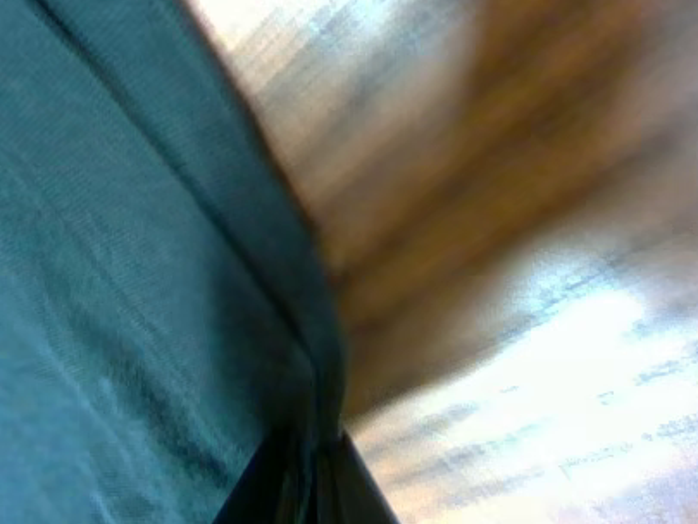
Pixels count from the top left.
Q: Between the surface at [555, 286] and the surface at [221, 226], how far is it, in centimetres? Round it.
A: 5 centimetres.
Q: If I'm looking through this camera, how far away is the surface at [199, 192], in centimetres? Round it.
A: 8 centimetres.
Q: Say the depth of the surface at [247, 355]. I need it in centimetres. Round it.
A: 9 centimetres.
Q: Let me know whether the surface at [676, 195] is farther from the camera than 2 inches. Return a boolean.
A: True
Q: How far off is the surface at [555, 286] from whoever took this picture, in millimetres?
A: 76 millimetres.
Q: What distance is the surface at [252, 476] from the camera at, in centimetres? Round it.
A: 7 centimetres.
